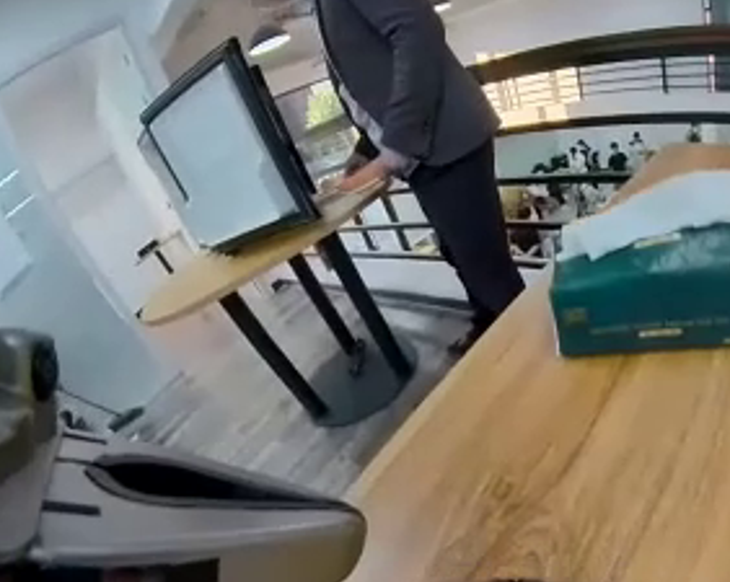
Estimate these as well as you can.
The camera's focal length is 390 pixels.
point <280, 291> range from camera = 332 centimeters
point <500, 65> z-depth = 117 centimeters
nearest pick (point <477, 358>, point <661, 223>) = point <661, 223>
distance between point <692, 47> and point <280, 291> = 303 centimeters
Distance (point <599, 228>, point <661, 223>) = 4 centimeters
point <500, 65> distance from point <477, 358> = 118 centimeters
